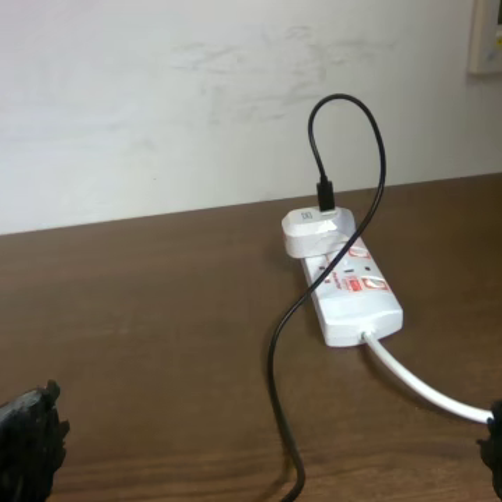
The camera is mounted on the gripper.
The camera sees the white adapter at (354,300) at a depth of 36.8 centimetres.
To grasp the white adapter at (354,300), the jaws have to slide right.
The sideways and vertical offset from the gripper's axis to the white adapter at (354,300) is 6.1 centimetres to the right and 11.9 centimetres down.
